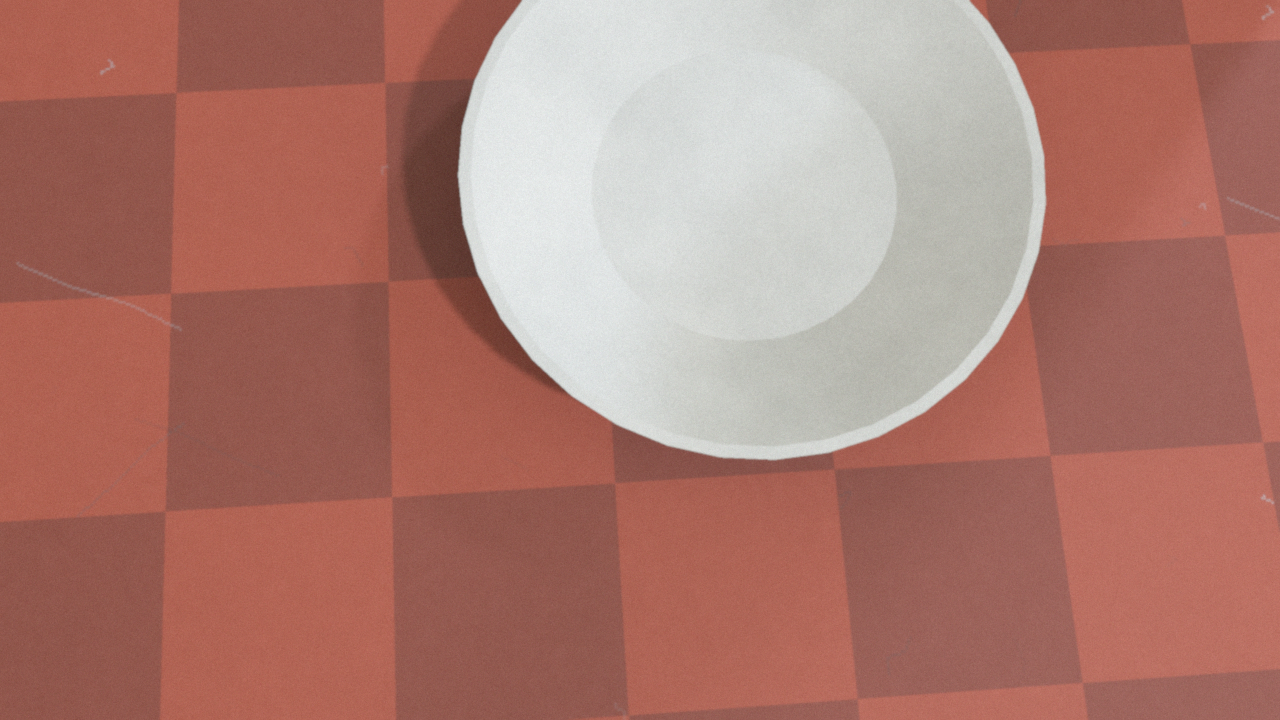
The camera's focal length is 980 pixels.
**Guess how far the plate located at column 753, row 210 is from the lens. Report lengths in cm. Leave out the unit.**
25.5

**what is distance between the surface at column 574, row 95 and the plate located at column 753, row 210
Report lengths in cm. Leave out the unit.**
5.5

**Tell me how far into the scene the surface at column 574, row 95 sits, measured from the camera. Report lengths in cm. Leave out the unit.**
25.3

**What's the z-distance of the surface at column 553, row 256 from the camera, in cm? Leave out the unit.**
24.3

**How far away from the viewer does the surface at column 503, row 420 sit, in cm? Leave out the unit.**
24.7

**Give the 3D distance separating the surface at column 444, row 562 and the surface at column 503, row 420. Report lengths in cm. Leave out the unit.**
3.8

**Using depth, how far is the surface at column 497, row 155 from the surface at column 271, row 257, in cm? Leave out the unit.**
6.6

